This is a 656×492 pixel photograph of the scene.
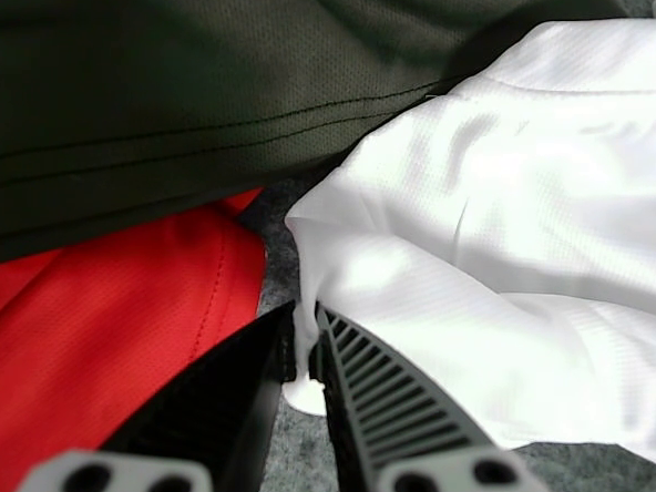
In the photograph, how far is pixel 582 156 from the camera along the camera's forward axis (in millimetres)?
169

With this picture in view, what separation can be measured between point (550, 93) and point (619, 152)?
3.2cm

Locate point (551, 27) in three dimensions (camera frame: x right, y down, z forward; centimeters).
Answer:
(7.2, -7.1, 16.5)

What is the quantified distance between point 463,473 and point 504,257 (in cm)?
11.0

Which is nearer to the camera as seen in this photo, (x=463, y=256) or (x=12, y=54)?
(x=12, y=54)

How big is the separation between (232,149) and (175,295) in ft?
0.16

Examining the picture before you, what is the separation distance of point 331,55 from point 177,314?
0.09 metres

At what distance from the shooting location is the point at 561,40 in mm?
163

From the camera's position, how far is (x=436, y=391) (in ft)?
0.32

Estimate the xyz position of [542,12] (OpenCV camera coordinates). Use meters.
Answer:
(0.072, -0.079, 0.171)

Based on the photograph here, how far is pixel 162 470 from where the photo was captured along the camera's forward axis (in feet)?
0.24

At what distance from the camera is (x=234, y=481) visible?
8.0cm

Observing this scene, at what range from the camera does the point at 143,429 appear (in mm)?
86

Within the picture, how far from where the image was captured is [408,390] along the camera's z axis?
97 mm

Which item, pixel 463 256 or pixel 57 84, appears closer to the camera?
pixel 57 84

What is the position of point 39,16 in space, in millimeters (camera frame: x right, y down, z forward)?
(-69, -55, 117)

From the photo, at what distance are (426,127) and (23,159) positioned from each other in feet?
0.37

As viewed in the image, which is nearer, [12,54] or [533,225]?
[12,54]

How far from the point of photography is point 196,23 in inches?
5.01

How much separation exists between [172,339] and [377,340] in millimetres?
70

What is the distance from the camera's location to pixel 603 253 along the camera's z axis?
173 millimetres
